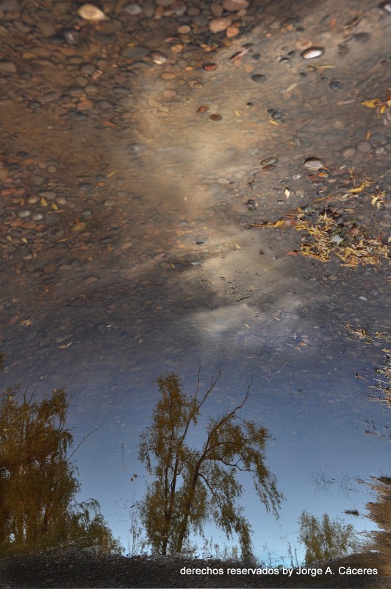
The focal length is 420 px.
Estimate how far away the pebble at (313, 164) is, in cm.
290.8
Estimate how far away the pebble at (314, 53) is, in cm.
223.8
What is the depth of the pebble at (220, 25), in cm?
210.0
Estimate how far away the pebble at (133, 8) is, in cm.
200.0
